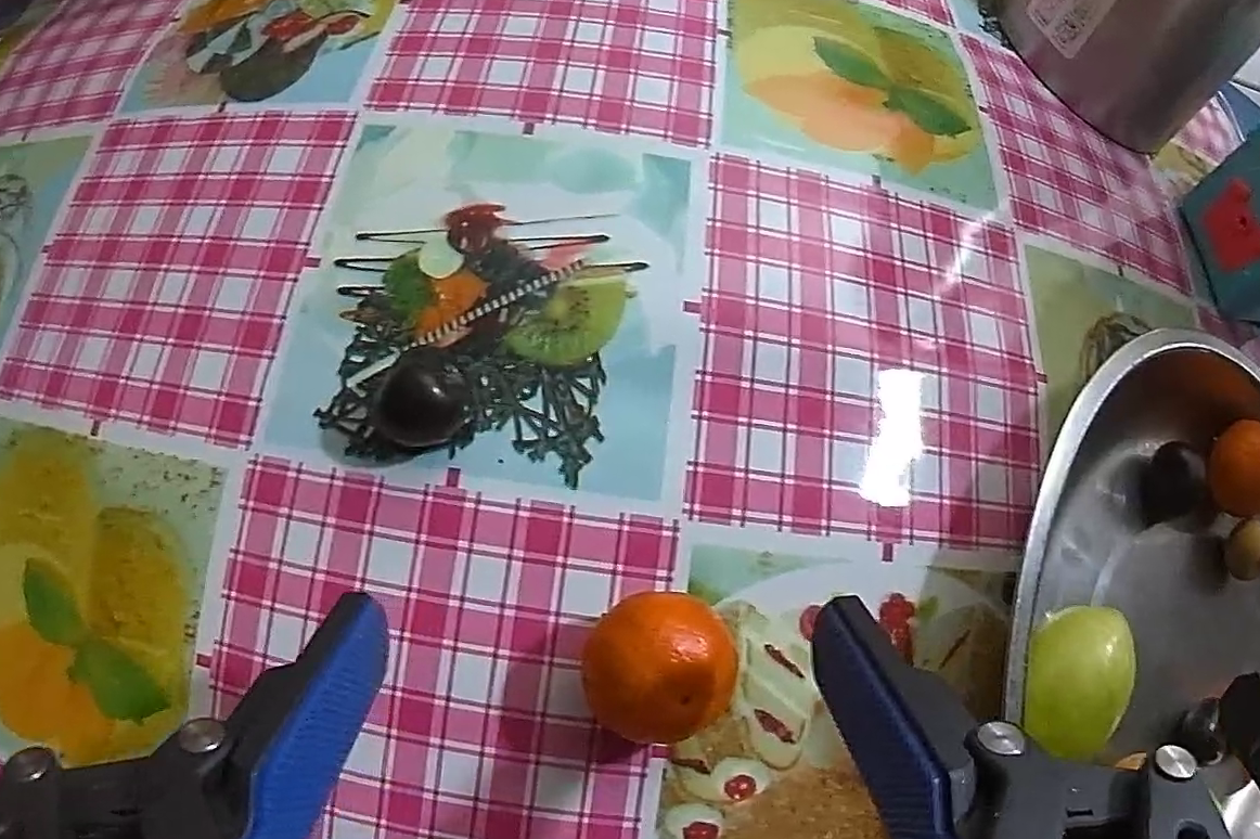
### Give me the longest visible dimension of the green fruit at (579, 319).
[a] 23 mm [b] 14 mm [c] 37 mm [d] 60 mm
c

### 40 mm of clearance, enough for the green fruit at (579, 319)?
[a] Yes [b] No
a

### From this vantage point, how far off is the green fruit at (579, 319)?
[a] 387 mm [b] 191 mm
b

